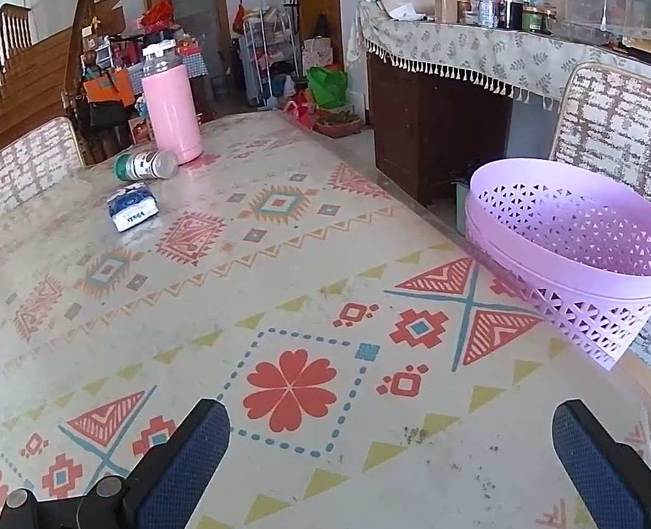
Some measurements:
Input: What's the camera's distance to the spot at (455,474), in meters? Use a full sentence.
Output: The range from the camera to the spot at (455,474) is 0.149 m.
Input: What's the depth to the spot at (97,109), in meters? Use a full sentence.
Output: Judging by eye, the spot at (97,109) is 2.141 m from the camera.
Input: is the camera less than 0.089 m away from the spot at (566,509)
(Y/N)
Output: N.
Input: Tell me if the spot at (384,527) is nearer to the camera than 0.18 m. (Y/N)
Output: Y.
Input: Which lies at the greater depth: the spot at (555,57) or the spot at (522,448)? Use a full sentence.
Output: Looking at the spot at (555,57) and the spot at (522,448), the one further back is the spot at (555,57).
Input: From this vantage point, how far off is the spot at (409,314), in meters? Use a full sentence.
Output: From the viewpoint of this photo, the spot at (409,314) is 0.235 m away.
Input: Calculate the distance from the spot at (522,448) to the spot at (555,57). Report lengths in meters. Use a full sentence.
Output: Measured point to point, the spot at (522,448) and the spot at (555,57) are 0.977 m apart.
